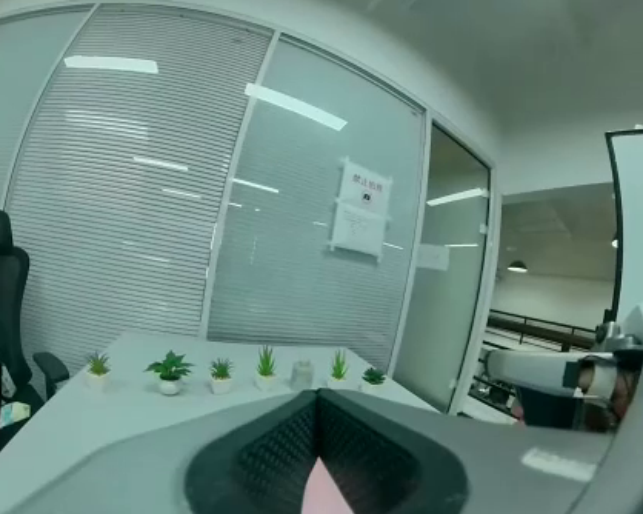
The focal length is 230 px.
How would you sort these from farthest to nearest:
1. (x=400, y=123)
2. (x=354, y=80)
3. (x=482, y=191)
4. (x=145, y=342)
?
1. (x=482, y=191)
2. (x=400, y=123)
3. (x=354, y=80)
4. (x=145, y=342)

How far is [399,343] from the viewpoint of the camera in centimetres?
136.5

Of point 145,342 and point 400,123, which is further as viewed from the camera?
point 400,123

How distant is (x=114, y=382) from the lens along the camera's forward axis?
407mm

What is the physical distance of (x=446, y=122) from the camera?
1.563 meters

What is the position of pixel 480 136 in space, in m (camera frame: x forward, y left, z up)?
(1.812, -1.463, 1.135)

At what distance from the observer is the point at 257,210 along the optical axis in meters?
1.022

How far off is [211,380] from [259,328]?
1.680 ft

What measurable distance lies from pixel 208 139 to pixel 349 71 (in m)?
0.947

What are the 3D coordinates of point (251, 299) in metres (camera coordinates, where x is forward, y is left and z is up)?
(1.012, 0.318, -0.191)

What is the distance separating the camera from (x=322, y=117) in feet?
3.750

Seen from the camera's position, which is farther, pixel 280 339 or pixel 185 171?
pixel 280 339

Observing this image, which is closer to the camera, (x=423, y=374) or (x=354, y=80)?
(x=354, y=80)

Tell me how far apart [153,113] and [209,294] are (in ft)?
2.823

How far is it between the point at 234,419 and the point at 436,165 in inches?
76.13

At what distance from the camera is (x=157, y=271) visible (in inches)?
33.05

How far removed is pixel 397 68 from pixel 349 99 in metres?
0.612

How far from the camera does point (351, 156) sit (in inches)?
47.90

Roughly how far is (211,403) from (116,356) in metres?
0.375

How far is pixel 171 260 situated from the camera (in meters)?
0.863

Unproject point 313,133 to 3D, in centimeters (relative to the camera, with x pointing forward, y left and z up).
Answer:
(112.5, 3.9, 63.6)

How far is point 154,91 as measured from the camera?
80.4cm

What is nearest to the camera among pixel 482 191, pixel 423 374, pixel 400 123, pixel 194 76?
pixel 194 76
